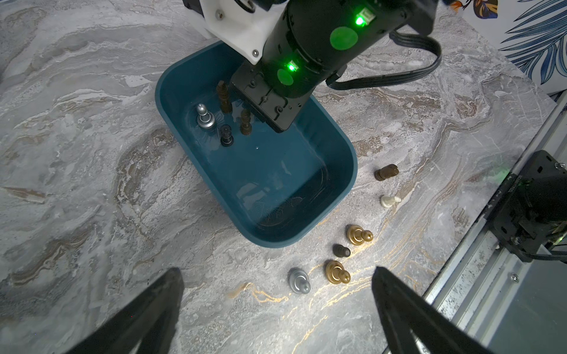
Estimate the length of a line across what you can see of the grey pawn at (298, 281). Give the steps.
Real span ≈ 3.2 cm
Opposite edges: (294, 267), (302, 293)
Span in the image = sqrt((302 - 294)^2 + (293 - 267)^2) = 27 px
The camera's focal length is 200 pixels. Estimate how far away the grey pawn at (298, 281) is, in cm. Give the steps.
Depth = focal length * real span / span in the image = 200 * 3.2 / 27 = 23.7 cm
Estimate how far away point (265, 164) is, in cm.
28.5
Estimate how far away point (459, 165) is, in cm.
33.1
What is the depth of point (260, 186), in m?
0.275
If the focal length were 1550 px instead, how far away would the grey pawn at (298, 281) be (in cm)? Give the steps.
Depth = focal length * real span / span in the image = 1550 * 3.2 / 27 = 183.7 cm
